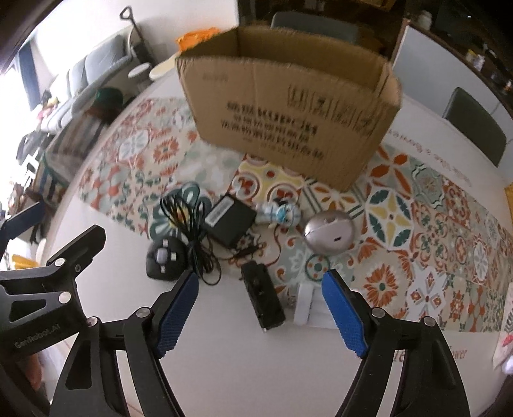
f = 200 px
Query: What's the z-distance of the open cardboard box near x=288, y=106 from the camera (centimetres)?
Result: The camera is 16.2cm from the open cardboard box near x=288, y=106.
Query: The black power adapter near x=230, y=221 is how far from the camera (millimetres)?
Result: 208mm or so.
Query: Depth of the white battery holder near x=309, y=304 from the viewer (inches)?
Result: 7.4in from the camera.
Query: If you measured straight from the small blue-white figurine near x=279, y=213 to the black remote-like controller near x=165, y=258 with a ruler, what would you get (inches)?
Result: roughly 5.3in
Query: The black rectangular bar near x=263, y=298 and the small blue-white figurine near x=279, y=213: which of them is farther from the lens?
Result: My answer is the small blue-white figurine.
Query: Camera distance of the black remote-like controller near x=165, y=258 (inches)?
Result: 7.8in, roughly.
